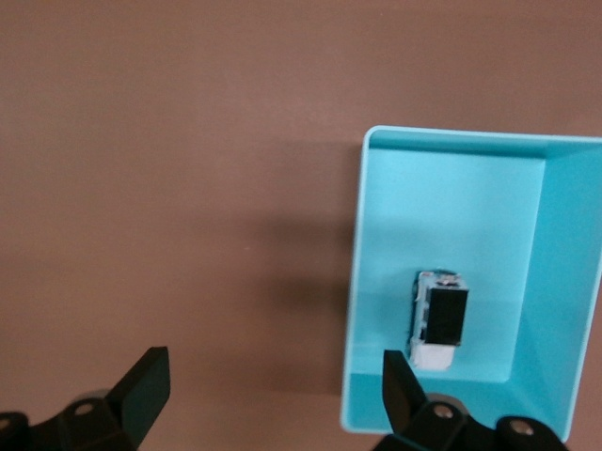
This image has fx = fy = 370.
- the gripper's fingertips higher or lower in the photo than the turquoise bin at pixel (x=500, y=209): lower
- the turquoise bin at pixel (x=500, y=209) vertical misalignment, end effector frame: up: 49 mm
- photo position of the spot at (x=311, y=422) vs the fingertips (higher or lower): lower
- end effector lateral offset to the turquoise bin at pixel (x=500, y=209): right: 258 mm
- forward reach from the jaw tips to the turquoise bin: 289 mm
